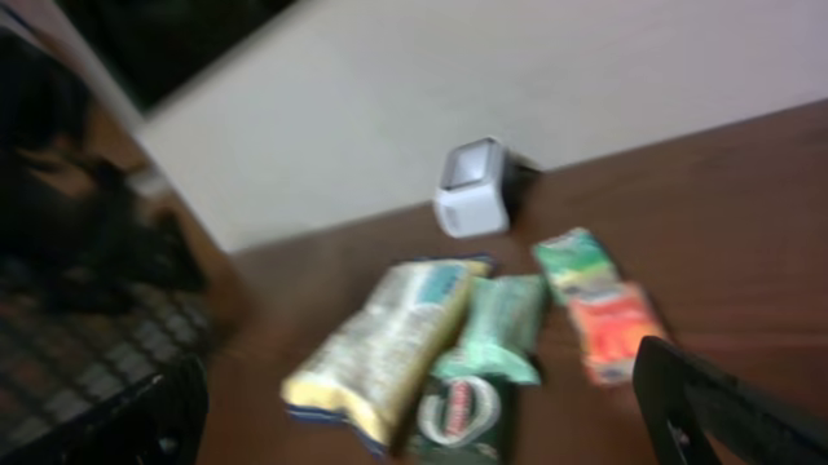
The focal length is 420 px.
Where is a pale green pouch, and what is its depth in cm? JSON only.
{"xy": [496, 346], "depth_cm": 31.6}
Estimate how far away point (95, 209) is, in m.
0.33
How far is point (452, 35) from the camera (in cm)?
56.0
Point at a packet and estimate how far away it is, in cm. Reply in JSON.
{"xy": [352, 386], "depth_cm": 33.7}
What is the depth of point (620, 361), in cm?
26.8
